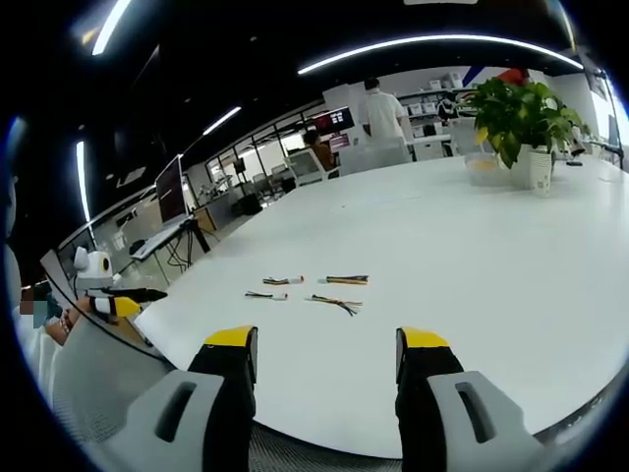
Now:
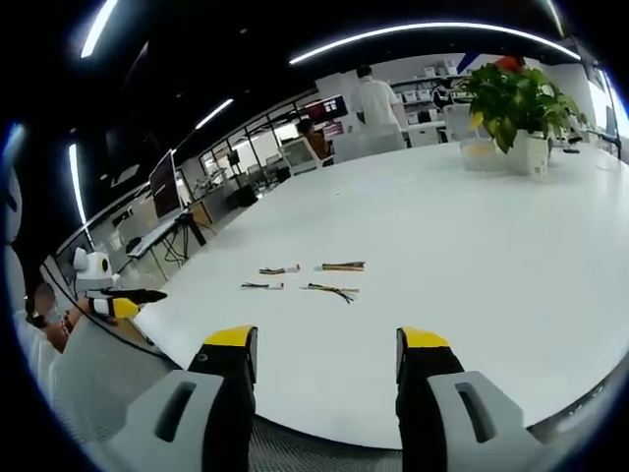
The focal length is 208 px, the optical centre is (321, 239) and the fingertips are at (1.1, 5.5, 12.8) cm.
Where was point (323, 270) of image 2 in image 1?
[327, 283]
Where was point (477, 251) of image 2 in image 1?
[479, 265]
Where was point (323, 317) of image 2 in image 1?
[326, 328]
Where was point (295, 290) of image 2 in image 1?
[298, 301]
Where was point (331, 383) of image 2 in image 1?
[332, 391]
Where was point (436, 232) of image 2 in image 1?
[440, 246]
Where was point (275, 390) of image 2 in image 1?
[276, 398]
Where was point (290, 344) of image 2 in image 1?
[292, 354]
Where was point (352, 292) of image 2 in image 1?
[355, 305]
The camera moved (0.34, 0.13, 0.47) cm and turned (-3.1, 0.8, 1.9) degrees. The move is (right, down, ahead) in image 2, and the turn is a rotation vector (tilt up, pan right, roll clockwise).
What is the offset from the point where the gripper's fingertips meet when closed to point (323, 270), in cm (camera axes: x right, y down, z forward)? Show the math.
In image 1: (327, 283)
Lens distortion: small
With the camera's turn undone = (327, 283) rotated by (3.1, -0.8, -1.9) degrees = (325, 271)
Shift in x = 325 - 323 = 2 px, too small to triangulate
Estimated depth ≈ 33.0 cm
Right of the camera = (x - centre x) × depth / focal length = (323 - 321) × 33.0 / 208 = 0.3 cm
Down from the camera = (y - centre y) × depth / focal length = (270 - 239) × 33.0 / 208 = 4.9 cm
From the fingertips = (right, down, depth) - fingertips = (0.3, 4.9, 33.0) - (1.1, 5.5, 12.8) = (-0.8, -0.6, 20.2) cm
Is that point where the fingertips would close? no
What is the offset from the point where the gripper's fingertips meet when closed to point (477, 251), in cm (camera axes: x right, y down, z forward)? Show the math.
In image 1: (479, 265)
Lens distortion: too large to triangulate
Estimated depth ≈ 23.3 cm
Right of the camera ≈ 21.9 cm
Down from the camera ≈ 1.6 cm
From the fingertips = (right, down, depth) - fingertips = (21.9, 1.6, 23.3) - (1.1, 5.5, 12.8) = (20.8, -3.9, 10.5) cm
Is that point where the fingertips would close? no
